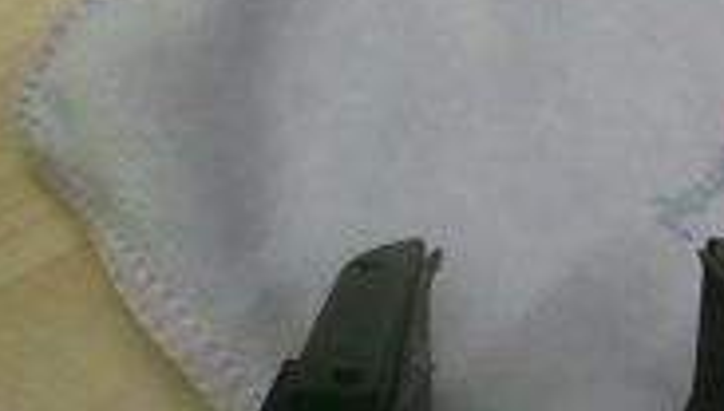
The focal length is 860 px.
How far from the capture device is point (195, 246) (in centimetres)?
10.4

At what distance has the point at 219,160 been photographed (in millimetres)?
114

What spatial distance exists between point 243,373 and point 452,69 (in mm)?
60

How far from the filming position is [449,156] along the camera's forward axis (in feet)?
0.403

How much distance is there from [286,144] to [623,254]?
4.8 centimetres

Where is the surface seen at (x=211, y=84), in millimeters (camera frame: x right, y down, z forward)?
(-20, -16, 121)

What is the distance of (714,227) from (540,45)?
0.041 meters

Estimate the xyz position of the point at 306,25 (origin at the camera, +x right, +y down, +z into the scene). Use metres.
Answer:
(-0.008, -0.027, 0.134)

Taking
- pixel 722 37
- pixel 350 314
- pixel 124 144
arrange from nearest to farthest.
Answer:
pixel 350 314 → pixel 124 144 → pixel 722 37

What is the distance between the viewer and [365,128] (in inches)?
4.86

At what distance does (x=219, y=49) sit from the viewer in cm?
12.5

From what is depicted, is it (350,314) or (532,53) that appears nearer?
(350,314)

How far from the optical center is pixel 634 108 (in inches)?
5.32

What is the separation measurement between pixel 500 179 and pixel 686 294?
3.0cm

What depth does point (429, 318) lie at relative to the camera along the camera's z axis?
4.11 inches

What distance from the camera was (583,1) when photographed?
0.149 metres

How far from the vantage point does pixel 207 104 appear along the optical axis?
11.9 centimetres

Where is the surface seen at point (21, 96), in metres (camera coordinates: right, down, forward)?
(-0.050, -0.016, 0.138)

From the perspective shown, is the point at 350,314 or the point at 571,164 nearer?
the point at 350,314

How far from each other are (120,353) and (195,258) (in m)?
0.022

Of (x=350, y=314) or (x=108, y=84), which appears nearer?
(x=350, y=314)

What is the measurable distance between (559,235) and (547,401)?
0.026 metres

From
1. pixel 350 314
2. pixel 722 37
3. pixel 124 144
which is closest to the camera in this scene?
pixel 350 314
